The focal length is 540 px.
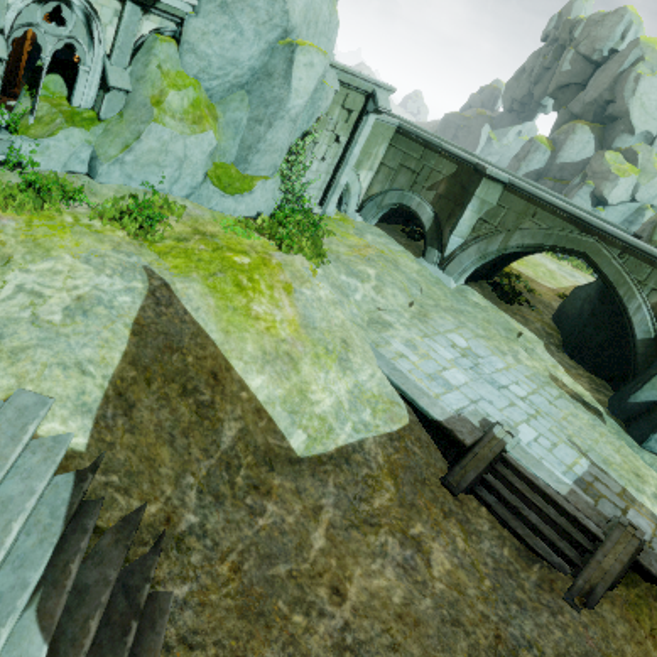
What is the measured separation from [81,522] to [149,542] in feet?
3.53

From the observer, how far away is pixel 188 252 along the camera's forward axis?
1290 centimetres

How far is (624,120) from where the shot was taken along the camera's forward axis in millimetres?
46451

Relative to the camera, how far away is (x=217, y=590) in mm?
8546

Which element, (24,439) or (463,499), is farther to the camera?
(463,499)

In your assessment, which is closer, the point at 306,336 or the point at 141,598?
the point at 141,598

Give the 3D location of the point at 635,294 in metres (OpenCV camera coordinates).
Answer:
(10.44, -1.31, 19.27)

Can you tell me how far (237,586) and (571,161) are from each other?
5074cm

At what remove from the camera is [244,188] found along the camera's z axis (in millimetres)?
15847

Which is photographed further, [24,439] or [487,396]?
[487,396]

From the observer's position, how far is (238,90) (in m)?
15.2

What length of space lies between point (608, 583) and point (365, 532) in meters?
5.02

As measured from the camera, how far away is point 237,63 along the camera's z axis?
14.6 m

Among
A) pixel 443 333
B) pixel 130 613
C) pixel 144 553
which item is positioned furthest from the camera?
pixel 443 333

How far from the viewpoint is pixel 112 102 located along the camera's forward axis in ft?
44.7

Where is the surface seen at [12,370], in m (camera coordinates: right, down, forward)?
(-5.09, 0.64, 8.55)

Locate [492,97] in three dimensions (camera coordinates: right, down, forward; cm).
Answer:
(2274, -3246, 7302)

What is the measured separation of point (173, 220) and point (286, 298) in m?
3.68

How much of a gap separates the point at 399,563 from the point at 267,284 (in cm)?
672

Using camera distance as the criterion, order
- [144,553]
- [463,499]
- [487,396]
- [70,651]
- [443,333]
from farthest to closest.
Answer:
[443,333] → [487,396] → [463,499] → [144,553] → [70,651]

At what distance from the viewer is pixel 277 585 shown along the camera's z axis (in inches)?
359

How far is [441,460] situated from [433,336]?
511 centimetres

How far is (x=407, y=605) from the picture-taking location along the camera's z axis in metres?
9.88
